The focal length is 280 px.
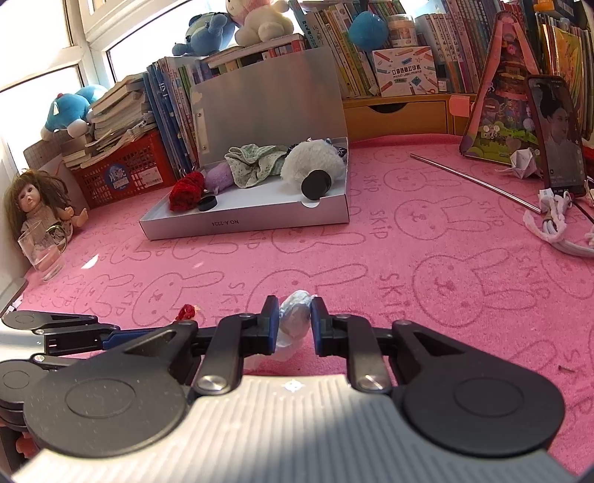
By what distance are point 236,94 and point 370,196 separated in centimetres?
35.4

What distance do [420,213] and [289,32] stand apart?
0.466 meters

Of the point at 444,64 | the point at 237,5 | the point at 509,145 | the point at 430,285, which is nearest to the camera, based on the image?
the point at 430,285

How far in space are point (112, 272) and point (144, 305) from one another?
12.8cm

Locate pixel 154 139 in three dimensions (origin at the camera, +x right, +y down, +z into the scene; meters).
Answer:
(-0.320, -0.223, 0.546)

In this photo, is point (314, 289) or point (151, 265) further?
point (151, 265)

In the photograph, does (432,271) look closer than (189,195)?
Yes

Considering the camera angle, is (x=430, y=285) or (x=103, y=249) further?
(x=103, y=249)

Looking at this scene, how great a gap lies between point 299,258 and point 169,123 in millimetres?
483

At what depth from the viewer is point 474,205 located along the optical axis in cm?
26.9

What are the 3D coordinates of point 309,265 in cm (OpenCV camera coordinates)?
(1.4, 2.7, 25.7)

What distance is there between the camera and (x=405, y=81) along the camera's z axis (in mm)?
427

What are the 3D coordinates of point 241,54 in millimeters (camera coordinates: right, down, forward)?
(-107, -370, 467)

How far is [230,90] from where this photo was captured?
1.626 feet

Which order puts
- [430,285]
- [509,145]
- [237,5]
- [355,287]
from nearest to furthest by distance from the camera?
[430,285] → [355,287] → [509,145] → [237,5]

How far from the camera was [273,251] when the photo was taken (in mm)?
286

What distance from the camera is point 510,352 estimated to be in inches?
5.09

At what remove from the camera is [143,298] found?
0.269m

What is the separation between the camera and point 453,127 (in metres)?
0.438

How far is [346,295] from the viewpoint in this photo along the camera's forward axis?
21.6 centimetres

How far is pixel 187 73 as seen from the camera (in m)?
0.495

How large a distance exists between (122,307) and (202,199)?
226 mm

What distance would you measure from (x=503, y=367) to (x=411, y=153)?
446 mm
